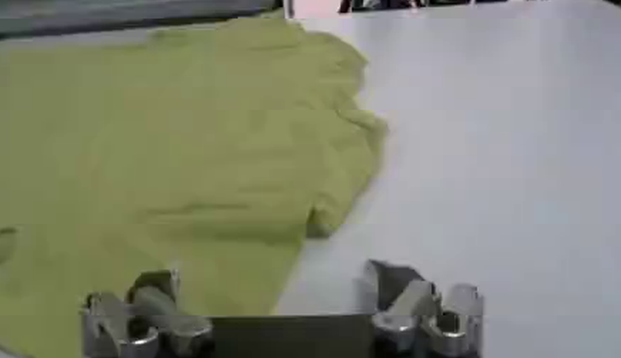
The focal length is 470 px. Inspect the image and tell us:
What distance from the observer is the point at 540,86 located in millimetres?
411

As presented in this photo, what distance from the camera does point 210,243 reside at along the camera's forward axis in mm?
256

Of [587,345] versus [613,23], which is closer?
[587,345]

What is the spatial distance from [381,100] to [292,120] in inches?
3.16

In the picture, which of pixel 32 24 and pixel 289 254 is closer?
pixel 289 254

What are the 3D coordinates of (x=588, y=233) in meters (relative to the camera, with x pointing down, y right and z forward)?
(0.028, 0.143, 0.257)

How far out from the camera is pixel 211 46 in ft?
1.798

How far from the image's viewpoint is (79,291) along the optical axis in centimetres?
22.7

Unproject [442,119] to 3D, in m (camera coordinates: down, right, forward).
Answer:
(-0.046, 0.099, 0.369)

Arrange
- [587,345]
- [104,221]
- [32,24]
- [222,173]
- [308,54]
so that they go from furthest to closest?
[32,24] > [308,54] > [222,173] > [104,221] > [587,345]

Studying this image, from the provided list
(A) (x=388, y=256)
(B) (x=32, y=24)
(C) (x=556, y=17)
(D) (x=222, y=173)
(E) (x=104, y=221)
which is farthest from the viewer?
(B) (x=32, y=24)

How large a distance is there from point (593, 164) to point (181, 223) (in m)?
0.255

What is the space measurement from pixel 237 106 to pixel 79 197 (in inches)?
6.10

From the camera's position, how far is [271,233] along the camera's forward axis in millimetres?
262

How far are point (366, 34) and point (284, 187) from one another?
0.314 m

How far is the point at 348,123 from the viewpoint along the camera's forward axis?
1.195ft

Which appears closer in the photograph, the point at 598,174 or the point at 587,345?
the point at 587,345

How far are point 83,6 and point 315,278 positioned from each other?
1.087 metres

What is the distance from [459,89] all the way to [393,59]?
0.092 metres

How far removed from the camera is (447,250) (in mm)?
248

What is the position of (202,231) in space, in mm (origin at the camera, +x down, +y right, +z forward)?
(30, -61, 264)

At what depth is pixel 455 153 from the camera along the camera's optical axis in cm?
32.6

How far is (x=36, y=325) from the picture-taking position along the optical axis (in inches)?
8.23
